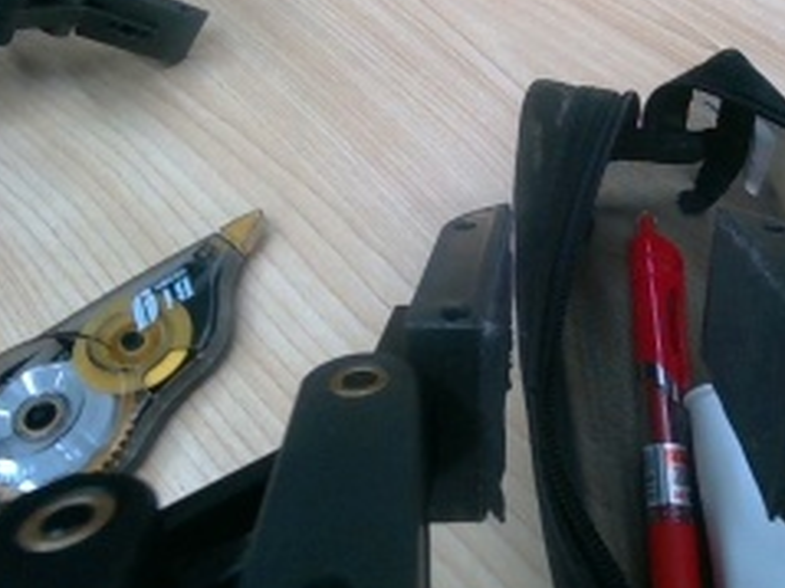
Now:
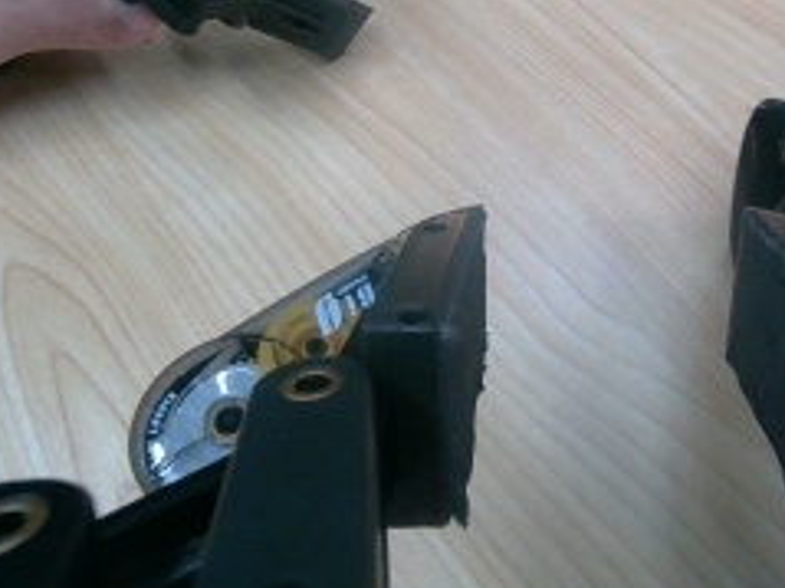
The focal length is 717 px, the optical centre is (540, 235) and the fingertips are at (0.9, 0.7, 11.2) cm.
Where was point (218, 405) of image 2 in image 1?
[28, 403]
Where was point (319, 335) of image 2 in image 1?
[135, 329]
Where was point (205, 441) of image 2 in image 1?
[15, 438]
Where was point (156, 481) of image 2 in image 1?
out of view
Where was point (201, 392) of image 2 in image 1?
[13, 391]
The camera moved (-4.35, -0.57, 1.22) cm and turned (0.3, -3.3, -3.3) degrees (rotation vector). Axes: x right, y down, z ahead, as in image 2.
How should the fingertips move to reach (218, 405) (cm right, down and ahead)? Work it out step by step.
Same point in image 1: (28, 403)
Lens distortion: small
With the camera's turn undone = (28, 403) rotated by (-0.3, 3.3, 3.3) degrees = (79, 373)
Disparity in x = 79 − 218 = -139 px
Pixels from centre = 79 − 540 = -461 px
Depth = (focal length × move right − pixels from centre × move ahead) ÷ disparity = (717 × (-4.35) − (-461) × 1.22) ÷ (-139) = (-3118.95 − (-562.42)) ÷ (-139) = -2556.53 ÷ (-139) = 18.4 cm
Right of the camera = (x − centre x) × depth ÷ focal length = (218 − 540) × 18.4 ÷ 717 = -8.3 cm
Down from the camera = (y − centre y) × depth ÷ focal length = (405 − 235) × 18.4 ÷ 717 = 4.4 cm
From the fingertips = (right, down, depth) − fingertips = (-8.3, 4.4, 18.4) − (0.9, 0.7, 11.2) = (-9.2, 3.7, 7.2) cm
Would the fingertips close on that exact spot? no
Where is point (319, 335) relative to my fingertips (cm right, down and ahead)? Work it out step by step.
Same point in image 1: (135, 329)
Lens distortion: small
With the camera's turn undone = (135, 329) rotated by (-0.3, 3.3, 3.3) degrees = (183, 308)
Disparity in x = 183 − 319 = -136 px
Pixels from centre = 183 − 540 = -357 px
Depth = (focal length × move right − pixels from centre × move ahead) ÷ disparity = (717 × (-4.35) − (-357) × 1.22) ÷ (-136) = (-3118.95 − (-435.54)) ÷ (-136) = -2683.41 ÷ (-136) = 19.7 cm
Right of the camera = (x − centre x) × depth ÷ focal length = (319 − 540) × 19.7 ÷ 717 = -6.1 cm
Down from the camera = (y − centre y) × depth ÷ focal length = (335 − 235) × 19.7 ÷ 717 = 2.7 cm
From the fingertips = (right, down, depth) − fingertips = (-6.1, 2.7, 19.7) − (0.9, 0.7, 11.2) = (-7.0, 2.0, 8.5) cm
Would the fingertips close on that exact spot? no
